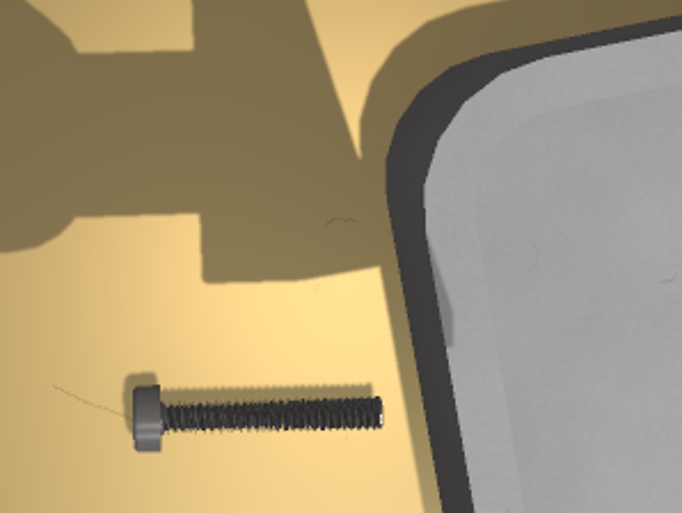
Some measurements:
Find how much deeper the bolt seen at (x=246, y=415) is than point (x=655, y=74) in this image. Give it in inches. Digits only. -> 1.1
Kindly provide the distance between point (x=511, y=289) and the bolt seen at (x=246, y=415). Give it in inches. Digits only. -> 2.0
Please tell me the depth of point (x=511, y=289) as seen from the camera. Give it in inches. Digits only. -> 8.6
